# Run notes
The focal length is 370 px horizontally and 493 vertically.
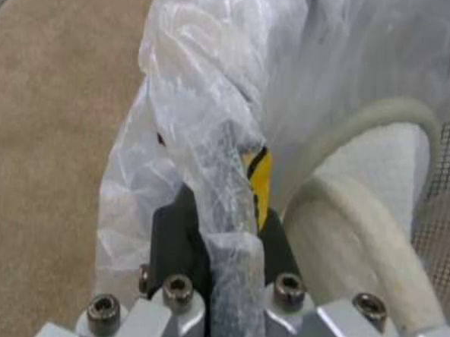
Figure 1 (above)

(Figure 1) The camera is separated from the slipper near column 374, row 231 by 5.8 inches.
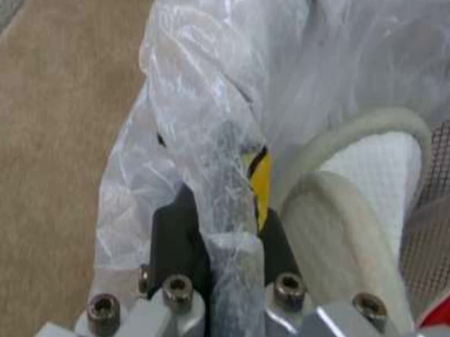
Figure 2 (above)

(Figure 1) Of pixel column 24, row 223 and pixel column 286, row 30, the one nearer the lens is pixel column 286, row 30.
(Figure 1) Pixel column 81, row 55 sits 25.3 inches from the camera.
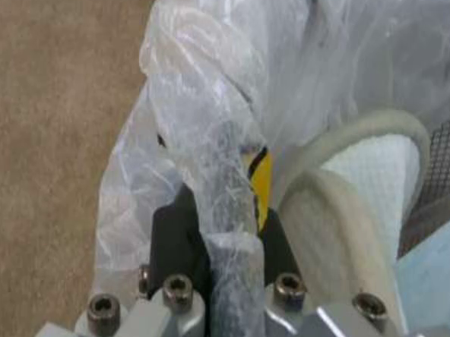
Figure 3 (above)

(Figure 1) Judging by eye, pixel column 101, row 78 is 24.6 inches from the camera.
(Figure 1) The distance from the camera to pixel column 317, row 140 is 6.5 inches.
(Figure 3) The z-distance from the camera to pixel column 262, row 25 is 4.8 inches.
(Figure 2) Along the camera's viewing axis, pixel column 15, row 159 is 18.2 inches out.
